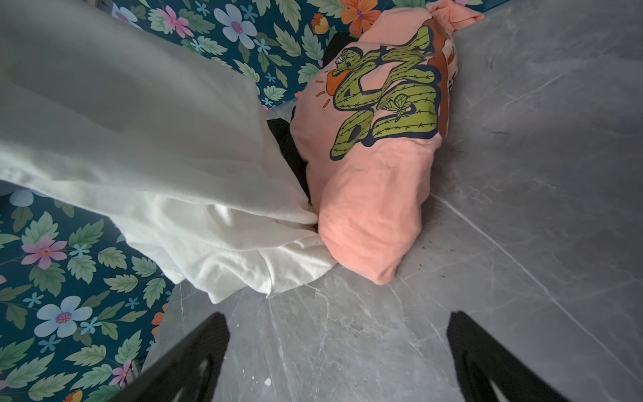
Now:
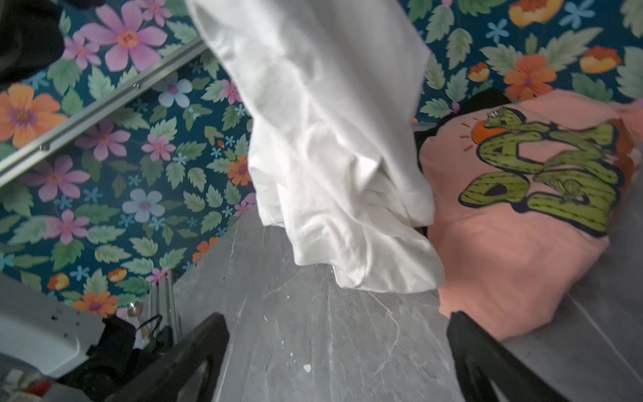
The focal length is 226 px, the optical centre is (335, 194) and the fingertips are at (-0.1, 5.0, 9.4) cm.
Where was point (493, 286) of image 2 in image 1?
[368, 224]
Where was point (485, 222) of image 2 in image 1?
[348, 169]
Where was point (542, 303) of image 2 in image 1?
[406, 219]
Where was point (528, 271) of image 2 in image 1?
[388, 197]
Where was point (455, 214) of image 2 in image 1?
[329, 172]
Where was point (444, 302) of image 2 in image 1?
[343, 262]
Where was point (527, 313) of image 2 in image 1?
[400, 234]
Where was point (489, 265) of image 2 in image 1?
[359, 208]
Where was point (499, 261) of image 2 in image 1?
[365, 200]
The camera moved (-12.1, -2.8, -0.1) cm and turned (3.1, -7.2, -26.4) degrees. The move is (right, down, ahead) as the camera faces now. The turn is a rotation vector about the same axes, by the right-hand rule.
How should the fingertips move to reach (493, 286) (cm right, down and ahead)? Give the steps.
Same point in image 1: (368, 224)
Lens distortion: small
With the camera's turn undone = (368, 224) rotated by (-3.1, 7.2, 26.4) degrees = (377, 255)
Disparity in x = 377 - 493 = -116 px
Pixels from centre = 377 - 335 = 42 px
Depth = (focal length * move right - pixels from centre * move ahead) / disparity = (226 * (-12.1) - 42 * (-0.1)) / (-116) = (-2734.6 - (-4.2)) / (-116) = -2730.4 / (-116) = 23.5 cm
Right of the camera ≈ 16.5 cm
Down from the camera ≈ 9.1 cm
Offset = (right, down, depth) - fingertips = (16.5, 9.1, 23.5) - (-0.1, 5.0, 9.4) = (16.6, 4.1, 14.1) cm
Between the fingers? no
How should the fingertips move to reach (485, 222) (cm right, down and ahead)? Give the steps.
Same point in image 1: (348, 169)
Lens distortion: small
With the camera's turn undone = (348, 169) rotated by (-3.1, 7.2, 26.4) degrees = (383, 196)
Disparity in x = 383 - 485 = -102 px
Pixels from centre = 383 - 335 = 48 px
Depth = (focal length * move right - pixels from centre * move ahead) / disparity = (226 * (-12.1) - 48 * (-0.1)) / (-102) = (-2734.6 - (-4.8)) / (-102) = -2729.8 / (-102) = 26.8 cm
Right of the camera = (x - centre x) * depth / focal length = (485 - 335) * 26.8 / 226 = 17.8 cm
Down from the camera = (y - centre y) * depth / focal length = (222 - 194) * 26.8 / 226 = 3.3 cm
Offset = (right, down, depth) - fingertips = (17.8, 3.3, 26.8) - (-0.1, 5.0, 9.4) = (17.9, -1.7, 17.4) cm
Between the fingers? no
